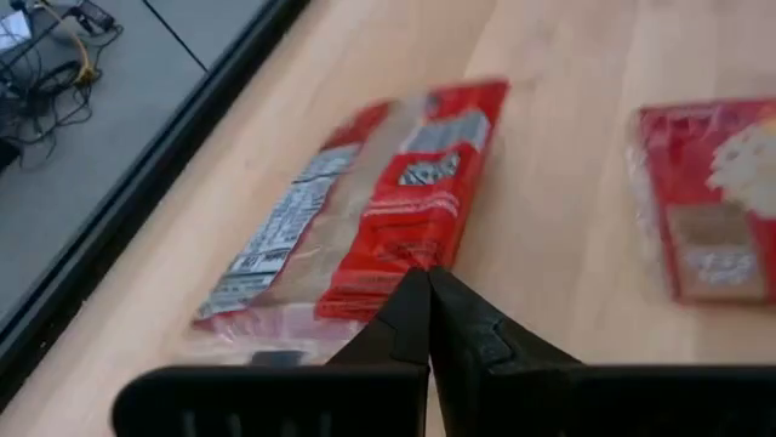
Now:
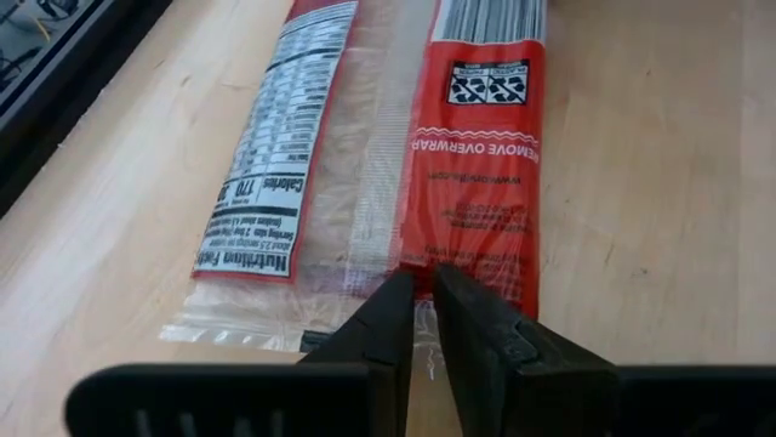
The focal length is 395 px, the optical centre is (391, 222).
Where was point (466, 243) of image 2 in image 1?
moved
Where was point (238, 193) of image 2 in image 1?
moved
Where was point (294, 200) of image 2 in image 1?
moved
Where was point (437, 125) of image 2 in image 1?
moved
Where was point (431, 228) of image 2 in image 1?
moved
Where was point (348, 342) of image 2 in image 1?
on the gripper
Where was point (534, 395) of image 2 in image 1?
on the gripper
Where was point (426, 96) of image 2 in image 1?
moved
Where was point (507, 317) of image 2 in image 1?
on the gripper
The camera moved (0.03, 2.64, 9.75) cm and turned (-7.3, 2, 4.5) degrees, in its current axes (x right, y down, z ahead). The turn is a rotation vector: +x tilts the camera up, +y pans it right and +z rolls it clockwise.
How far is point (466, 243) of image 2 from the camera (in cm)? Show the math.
Same point in image 1: it moved, so can't triangulate
Depth by eye ≈ 8.6 cm
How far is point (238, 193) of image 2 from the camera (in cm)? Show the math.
Same point in image 1: it moved, so can't triangulate
Depth by eye ≈ 9.6 cm
